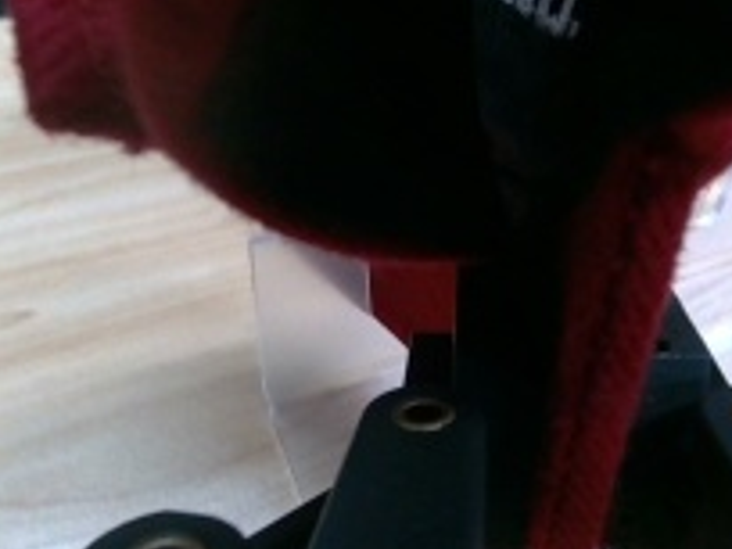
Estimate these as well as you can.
How far off is the spot at pixel x=181, y=540 from whoever took this picture?
Answer: 0.06 m or so.
From the camera, how far is the spot at pixel x=425, y=475?
Answer: About 0.07 m.
Looking at this photo, what's the depth of the spot at pixel x=392, y=471?
Answer: Somewhere near 0.07 m.
